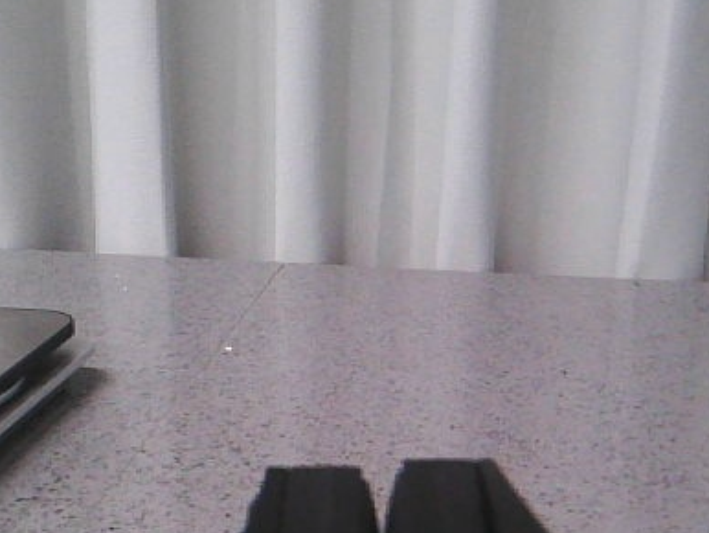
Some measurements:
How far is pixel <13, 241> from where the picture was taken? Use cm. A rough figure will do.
It's about 76cm away.
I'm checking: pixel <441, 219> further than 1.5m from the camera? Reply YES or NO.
NO
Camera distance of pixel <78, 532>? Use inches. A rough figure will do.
13in or so.
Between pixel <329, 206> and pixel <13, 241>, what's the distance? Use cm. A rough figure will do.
~27cm
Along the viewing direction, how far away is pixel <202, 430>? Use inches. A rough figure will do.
17in.
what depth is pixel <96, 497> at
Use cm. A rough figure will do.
Depth: 36cm.
